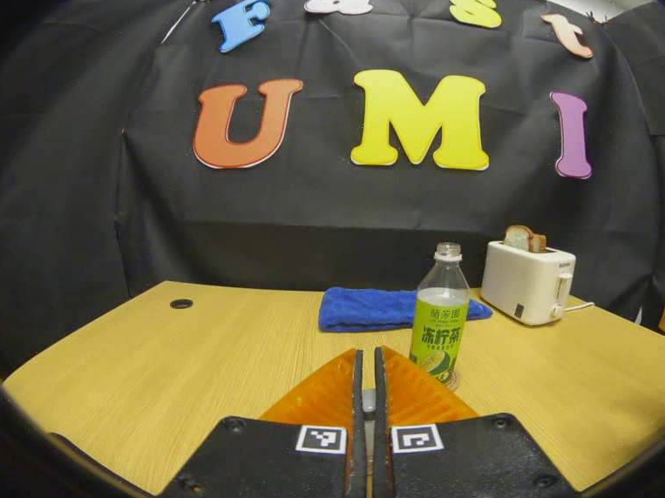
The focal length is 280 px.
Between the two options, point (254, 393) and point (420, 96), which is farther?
point (420, 96)

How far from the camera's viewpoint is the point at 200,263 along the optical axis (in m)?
0.69

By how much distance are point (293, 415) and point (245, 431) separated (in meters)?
0.02

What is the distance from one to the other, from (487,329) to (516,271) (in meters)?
0.14

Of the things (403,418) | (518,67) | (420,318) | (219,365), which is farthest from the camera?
(518,67)

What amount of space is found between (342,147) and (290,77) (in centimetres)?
28.9

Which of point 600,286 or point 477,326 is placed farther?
point 600,286

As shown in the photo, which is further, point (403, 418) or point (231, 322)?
point (231, 322)

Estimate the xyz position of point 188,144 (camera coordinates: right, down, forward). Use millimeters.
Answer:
(-401, -315, 639)

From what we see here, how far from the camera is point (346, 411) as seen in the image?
0.290ft

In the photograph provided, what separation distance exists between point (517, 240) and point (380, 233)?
302mm

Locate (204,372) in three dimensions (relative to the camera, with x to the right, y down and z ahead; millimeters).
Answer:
(-176, 187, 312)

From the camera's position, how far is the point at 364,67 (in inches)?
22.57

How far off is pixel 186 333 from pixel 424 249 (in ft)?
1.73

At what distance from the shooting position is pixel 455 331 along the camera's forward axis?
0.25 m

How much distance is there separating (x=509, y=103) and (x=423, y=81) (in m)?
0.24

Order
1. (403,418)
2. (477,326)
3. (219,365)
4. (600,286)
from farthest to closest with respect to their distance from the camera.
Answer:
1. (600,286)
2. (477,326)
3. (219,365)
4. (403,418)

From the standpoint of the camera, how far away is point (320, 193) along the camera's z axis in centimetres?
62.5

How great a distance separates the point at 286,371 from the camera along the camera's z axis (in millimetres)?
338

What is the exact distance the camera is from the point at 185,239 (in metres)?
0.68

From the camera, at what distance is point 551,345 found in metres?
0.33

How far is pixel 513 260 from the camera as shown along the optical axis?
0.45m

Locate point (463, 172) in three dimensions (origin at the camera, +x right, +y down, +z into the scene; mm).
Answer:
(301, -201, 574)
